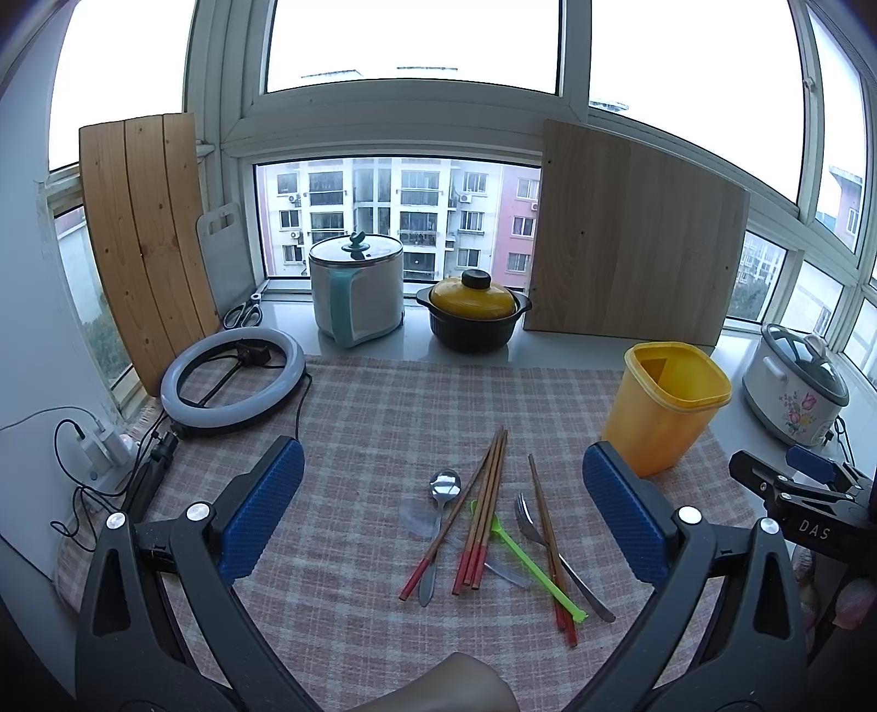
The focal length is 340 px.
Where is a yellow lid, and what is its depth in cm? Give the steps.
Pixel: (470, 295)
Edges: (430, 294), (511, 294)
Apparent size = 511 − 430 = 81 px
Actual size ≈ 14.2 cm
Distance = focal length × actual size ÷ apparent size = 340 × 14.2 ÷ 81 = 59.6 cm
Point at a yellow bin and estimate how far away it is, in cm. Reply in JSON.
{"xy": [637, 426], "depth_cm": 33.0}
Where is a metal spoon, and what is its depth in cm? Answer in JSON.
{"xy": [445, 488], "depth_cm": 35.0}
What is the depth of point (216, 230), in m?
0.549
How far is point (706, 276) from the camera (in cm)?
58.8
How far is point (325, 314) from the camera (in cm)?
55.6
